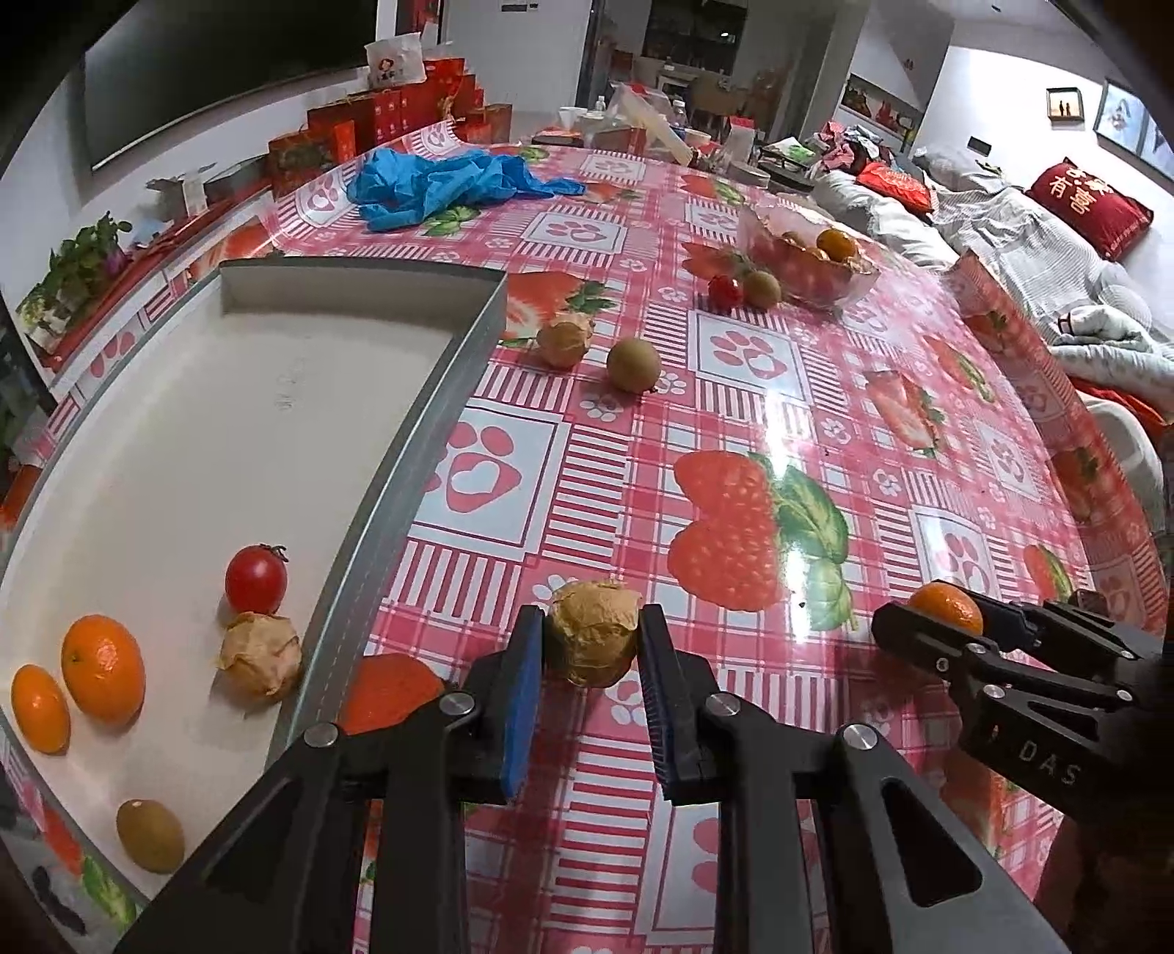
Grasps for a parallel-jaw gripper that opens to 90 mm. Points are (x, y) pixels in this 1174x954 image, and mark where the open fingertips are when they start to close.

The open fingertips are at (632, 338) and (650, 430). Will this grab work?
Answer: Yes

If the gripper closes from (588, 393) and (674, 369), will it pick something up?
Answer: Yes

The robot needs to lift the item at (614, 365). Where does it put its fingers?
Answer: [[595, 396], [668, 366]]

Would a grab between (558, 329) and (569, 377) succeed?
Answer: Yes

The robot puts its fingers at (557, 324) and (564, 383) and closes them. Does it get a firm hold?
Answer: Yes

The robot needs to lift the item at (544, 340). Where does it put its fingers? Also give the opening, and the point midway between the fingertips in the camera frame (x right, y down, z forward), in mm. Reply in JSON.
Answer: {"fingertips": [[528, 369], [601, 335]], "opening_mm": 48, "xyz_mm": [-12, -74, 212]}

